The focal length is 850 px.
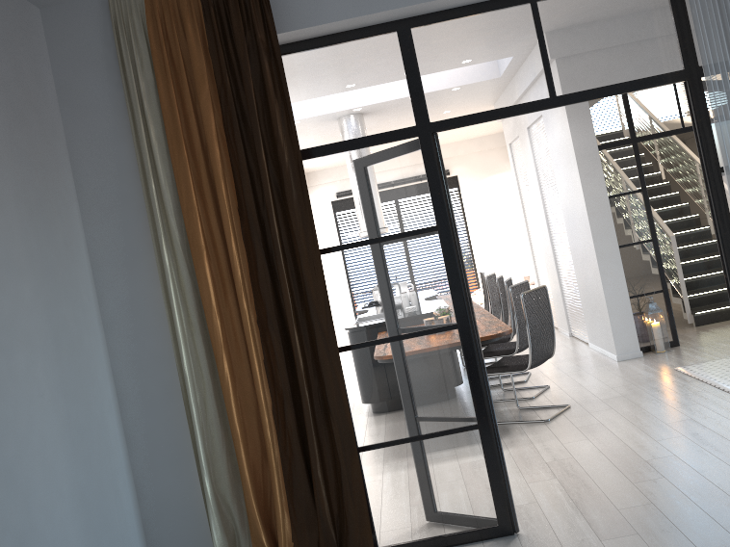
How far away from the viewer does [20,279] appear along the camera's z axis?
3.42 metres

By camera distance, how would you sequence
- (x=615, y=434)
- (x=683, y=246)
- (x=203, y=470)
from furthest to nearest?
(x=683, y=246), (x=615, y=434), (x=203, y=470)

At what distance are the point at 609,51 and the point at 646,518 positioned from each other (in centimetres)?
235

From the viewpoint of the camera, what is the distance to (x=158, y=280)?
13.8 feet

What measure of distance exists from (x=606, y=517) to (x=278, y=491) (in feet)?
5.50

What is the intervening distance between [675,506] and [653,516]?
0.54 ft

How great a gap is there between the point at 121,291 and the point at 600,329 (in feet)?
19.9

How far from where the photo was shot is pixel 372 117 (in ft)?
14.4

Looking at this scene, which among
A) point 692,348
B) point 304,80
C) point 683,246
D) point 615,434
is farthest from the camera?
point 683,246

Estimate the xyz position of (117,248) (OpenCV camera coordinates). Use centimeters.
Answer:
(-122, -12, 422)

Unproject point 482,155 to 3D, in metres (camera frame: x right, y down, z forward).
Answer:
(2.31, -2.33, 16.81)

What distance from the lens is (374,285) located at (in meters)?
4.40

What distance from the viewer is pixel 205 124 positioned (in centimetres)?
409

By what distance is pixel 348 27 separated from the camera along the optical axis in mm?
4298

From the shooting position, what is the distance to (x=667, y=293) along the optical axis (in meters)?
8.66

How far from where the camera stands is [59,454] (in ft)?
11.4

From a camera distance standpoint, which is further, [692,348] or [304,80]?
[692,348]

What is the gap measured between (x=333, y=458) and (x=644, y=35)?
2.63 metres

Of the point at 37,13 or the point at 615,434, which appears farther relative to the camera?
the point at 615,434

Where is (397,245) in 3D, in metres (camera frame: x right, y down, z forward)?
(0.17, -0.15, 4.39)

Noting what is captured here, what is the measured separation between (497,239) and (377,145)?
12.7 m

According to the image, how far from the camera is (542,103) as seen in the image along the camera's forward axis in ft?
14.2

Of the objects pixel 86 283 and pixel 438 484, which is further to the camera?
pixel 438 484
